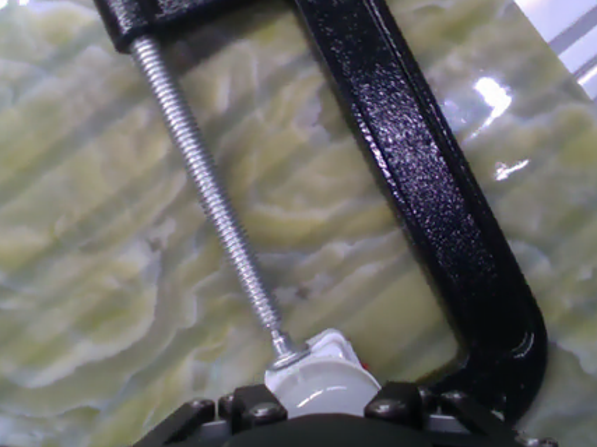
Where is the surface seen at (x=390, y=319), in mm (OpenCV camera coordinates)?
(49, 51, 334)

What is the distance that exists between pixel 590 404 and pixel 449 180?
0.14 m

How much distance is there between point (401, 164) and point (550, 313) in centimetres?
11.3

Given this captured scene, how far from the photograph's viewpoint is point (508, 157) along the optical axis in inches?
13.14

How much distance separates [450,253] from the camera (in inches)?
12.56

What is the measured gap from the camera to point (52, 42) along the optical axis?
34.2 centimetres

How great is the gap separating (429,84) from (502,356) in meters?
0.15

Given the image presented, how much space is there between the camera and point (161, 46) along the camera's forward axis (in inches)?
13.34

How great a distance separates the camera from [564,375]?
0.33 m

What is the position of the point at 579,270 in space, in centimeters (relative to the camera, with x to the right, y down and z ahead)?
(15.0, 2.5, 33.1)

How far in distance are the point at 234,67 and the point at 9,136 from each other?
0.12 meters

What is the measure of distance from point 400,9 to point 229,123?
11.1 centimetres

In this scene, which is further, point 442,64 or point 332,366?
point 442,64

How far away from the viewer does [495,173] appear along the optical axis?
0.33 meters

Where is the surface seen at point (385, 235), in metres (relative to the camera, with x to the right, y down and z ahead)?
(0.046, 0.006, 0.335)

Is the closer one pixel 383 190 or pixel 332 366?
pixel 332 366

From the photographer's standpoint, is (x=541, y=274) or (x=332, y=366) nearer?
(x=332, y=366)

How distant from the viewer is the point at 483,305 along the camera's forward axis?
0.32m

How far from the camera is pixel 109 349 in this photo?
1.106 ft

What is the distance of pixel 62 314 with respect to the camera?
1.110ft

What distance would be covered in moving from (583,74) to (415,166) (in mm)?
109
